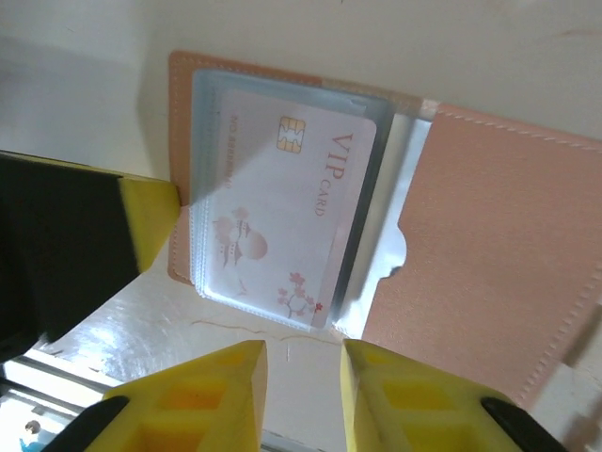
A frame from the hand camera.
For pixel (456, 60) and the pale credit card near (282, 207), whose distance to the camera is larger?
The pale credit card near (282, 207)

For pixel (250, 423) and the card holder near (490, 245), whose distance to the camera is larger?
The card holder near (490, 245)

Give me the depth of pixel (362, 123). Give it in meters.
0.12 m

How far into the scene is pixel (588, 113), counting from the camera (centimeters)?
12 cm

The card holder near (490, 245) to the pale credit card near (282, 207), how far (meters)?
0.08 m

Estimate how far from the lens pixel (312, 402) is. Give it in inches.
8 in

